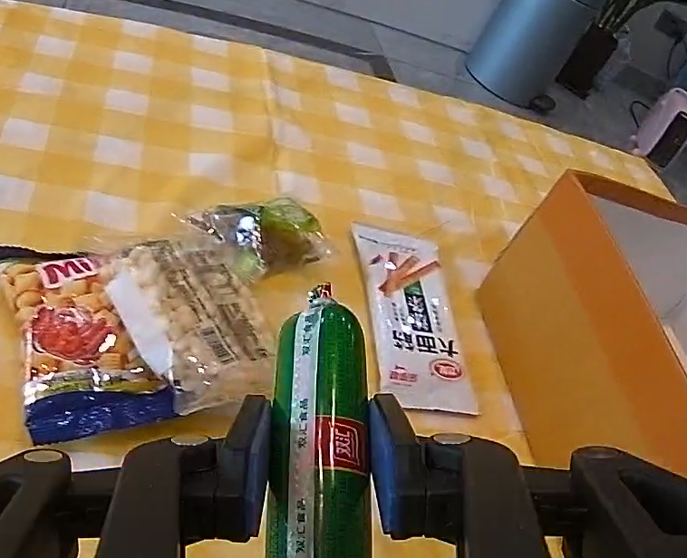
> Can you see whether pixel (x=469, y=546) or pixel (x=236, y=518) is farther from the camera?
pixel (x=236, y=518)
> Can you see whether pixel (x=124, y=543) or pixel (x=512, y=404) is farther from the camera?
pixel (x=512, y=404)
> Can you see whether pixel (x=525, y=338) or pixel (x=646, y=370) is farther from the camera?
pixel (x=525, y=338)
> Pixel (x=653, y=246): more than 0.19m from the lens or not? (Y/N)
Y
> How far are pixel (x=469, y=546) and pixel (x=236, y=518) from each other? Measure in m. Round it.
0.04m
